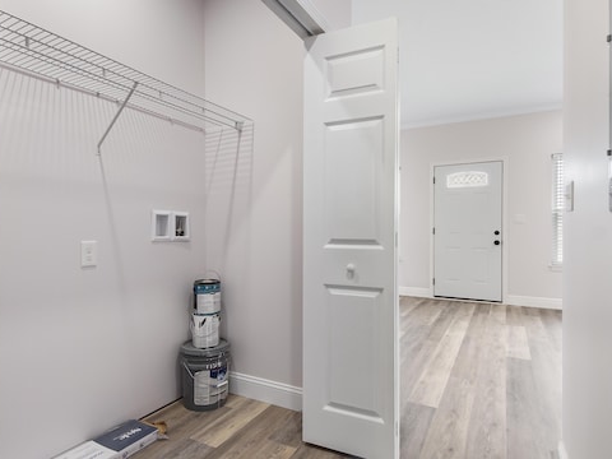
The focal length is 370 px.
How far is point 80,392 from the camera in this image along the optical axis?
1.74 meters

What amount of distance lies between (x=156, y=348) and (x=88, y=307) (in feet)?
1.71

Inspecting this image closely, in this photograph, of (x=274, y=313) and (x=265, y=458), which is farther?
(x=274, y=313)

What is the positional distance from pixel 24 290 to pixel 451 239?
211 inches

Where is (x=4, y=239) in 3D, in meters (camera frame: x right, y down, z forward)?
(-1.22, 0.04, 1.45)

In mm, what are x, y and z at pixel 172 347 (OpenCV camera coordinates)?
(-824, 728, 2268)

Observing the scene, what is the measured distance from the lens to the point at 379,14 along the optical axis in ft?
9.45

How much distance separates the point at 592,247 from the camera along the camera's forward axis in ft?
4.26

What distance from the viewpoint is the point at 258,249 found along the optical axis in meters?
2.37

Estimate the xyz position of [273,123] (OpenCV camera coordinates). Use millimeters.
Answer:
(-206, -663, 2326)

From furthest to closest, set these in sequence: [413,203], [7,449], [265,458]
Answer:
1. [413,203]
2. [265,458]
3. [7,449]

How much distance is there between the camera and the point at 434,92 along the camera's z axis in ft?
14.9

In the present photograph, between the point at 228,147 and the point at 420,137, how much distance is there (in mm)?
4200

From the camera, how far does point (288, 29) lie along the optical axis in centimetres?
230

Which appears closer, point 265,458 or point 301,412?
point 265,458

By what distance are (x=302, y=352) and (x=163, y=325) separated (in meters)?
0.85

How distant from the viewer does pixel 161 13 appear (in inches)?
85.7

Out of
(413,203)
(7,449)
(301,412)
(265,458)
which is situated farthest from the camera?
(413,203)

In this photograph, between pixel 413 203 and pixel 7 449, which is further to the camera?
pixel 413 203

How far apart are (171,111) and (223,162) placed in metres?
0.45

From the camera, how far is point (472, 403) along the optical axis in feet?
7.96

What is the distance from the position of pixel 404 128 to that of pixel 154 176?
15.3 ft

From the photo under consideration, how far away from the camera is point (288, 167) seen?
2289 mm
